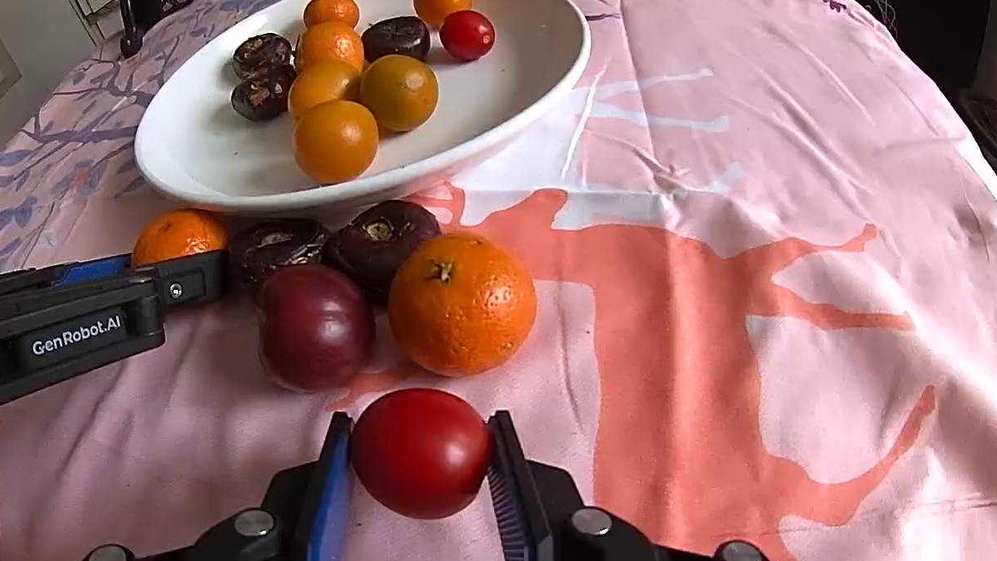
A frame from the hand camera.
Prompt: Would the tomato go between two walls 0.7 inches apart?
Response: Nope

